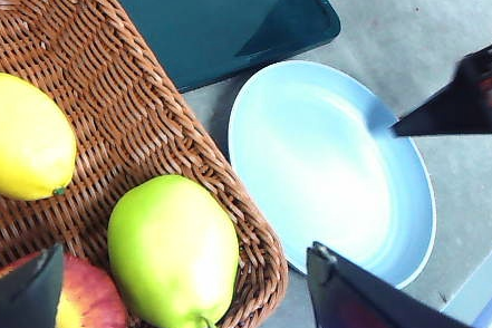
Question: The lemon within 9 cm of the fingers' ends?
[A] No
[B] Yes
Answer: A

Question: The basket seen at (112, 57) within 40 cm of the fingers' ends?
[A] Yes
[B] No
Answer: A

